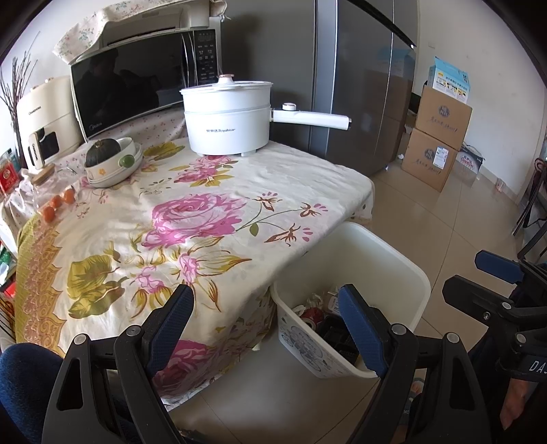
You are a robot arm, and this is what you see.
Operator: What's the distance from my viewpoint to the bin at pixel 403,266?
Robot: Estimated at 323 millimetres.
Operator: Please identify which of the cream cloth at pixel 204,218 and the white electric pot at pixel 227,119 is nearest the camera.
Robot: Looks like the cream cloth.
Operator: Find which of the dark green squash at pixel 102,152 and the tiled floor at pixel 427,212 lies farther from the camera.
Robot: The tiled floor is more distant.
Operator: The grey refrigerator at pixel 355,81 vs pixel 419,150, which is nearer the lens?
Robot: The grey refrigerator at pixel 355,81 is closest.
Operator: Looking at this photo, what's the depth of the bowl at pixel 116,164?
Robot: 378 millimetres, roughly.
